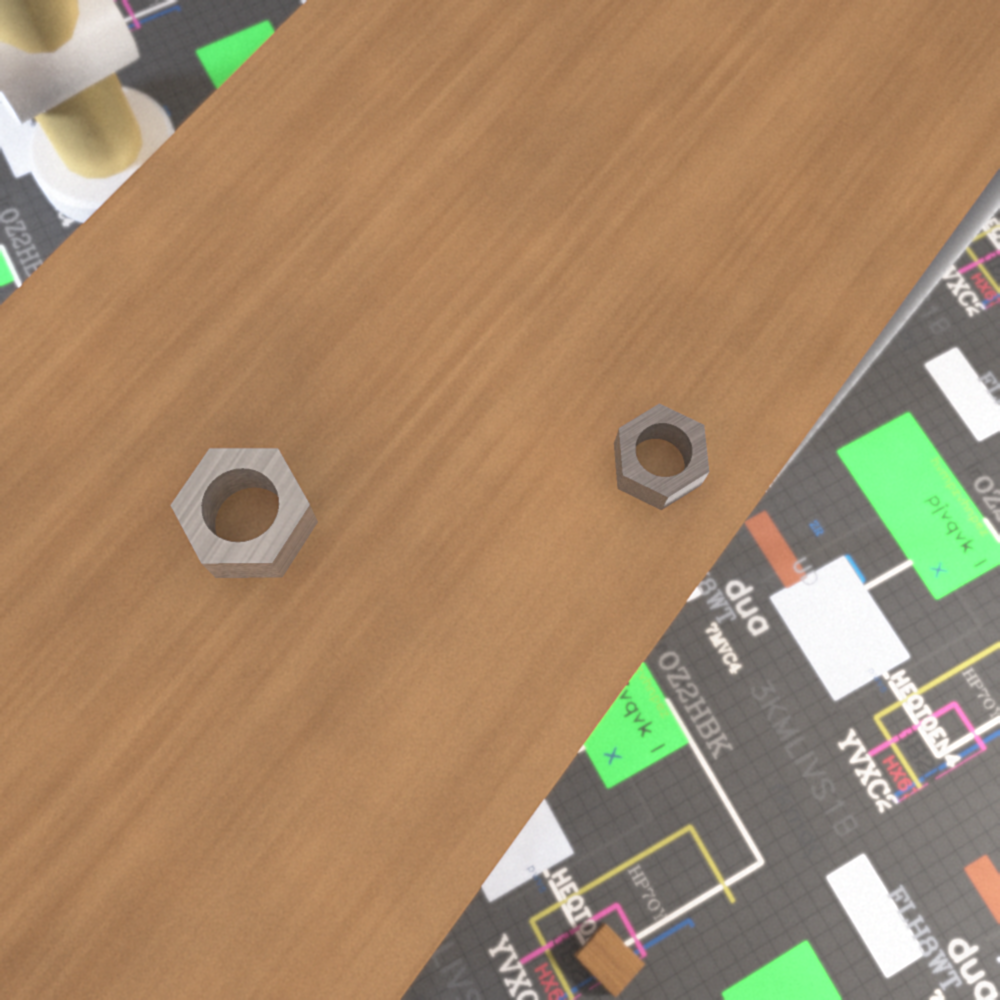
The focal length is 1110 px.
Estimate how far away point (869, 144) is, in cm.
28.5
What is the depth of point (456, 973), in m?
0.80
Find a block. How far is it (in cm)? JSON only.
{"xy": [609, 959], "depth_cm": 79.4}
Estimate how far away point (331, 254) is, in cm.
27.2
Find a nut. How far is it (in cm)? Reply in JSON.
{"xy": [227, 481], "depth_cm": 24.6}
